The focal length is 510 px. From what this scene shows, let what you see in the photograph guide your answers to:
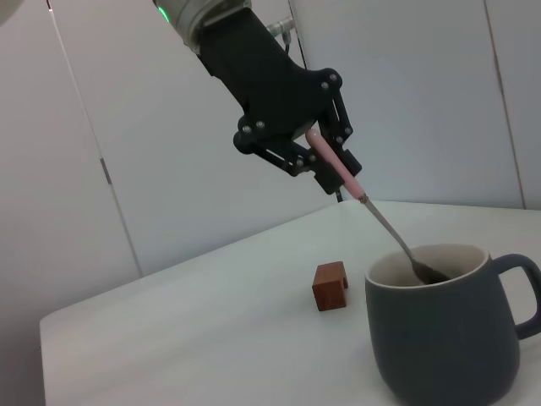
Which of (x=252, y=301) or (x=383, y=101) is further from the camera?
(x=383, y=101)

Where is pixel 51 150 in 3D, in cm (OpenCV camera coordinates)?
(-36.2, -8.6, 83.2)

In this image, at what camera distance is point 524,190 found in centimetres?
67.0

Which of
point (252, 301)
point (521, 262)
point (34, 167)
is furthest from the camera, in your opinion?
point (34, 167)

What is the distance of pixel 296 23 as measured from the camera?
964 mm

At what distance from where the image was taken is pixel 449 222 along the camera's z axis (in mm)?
705

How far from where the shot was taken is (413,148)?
2.673 ft

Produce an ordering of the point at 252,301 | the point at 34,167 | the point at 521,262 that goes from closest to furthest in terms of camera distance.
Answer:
the point at 521,262 → the point at 252,301 → the point at 34,167

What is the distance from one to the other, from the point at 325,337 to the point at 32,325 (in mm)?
575

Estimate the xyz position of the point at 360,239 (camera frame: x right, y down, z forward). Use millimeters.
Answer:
(121, 51, 736)

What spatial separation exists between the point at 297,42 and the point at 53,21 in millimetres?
421

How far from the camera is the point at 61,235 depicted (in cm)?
84.7

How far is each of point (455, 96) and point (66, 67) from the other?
23.61 inches

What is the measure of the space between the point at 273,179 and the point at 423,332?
671 millimetres

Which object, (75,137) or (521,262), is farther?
(75,137)

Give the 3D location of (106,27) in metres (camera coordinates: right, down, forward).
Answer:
(-0.278, -0.289, 0.845)

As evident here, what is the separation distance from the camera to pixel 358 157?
94.1 centimetres

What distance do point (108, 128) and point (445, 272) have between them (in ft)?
2.158

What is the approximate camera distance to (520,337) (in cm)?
36.4

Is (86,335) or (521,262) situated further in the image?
(86,335)

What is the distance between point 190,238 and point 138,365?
1.375 ft

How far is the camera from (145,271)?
89.7 centimetres

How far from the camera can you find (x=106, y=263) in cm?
87.5
